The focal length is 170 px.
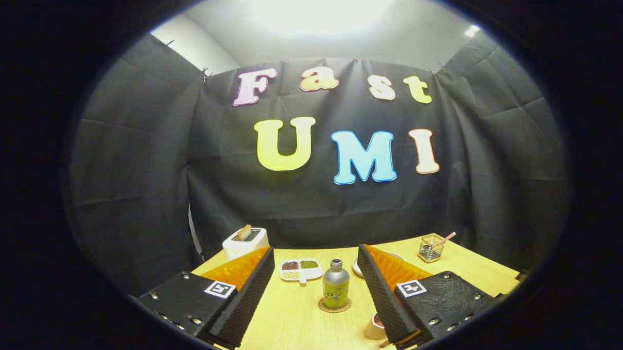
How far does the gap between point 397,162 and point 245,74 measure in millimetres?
1122

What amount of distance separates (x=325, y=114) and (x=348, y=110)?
0.132 meters

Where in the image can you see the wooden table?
[297,319]

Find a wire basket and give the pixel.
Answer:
(430, 248)

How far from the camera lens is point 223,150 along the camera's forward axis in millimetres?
805

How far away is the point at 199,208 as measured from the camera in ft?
2.539

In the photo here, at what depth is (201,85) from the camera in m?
0.843

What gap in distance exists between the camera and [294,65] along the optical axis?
2.830 feet

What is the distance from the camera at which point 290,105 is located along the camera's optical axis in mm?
835

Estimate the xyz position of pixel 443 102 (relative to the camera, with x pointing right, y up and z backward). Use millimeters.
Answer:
(918, 601, -809)

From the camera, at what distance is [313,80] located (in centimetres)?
85.9

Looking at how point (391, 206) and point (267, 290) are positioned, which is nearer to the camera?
point (267, 290)

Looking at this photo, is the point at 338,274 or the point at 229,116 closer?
the point at 338,274

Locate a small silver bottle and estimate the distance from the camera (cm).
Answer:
(336, 284), 27.7 cm

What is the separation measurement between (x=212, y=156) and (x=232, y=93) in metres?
0.457

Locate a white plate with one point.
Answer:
[356, 267]

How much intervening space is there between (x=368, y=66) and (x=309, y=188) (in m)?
0.997

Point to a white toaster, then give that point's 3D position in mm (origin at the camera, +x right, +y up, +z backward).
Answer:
[245,242], at (-209, -238, -460)

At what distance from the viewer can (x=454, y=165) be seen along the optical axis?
0.774 meters

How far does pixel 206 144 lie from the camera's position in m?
0.807

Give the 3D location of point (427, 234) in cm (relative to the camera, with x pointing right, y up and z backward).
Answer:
(69.7, -40.4, -78.8)

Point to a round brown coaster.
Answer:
(327, 309)

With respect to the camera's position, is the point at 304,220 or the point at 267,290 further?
the point at 304,220
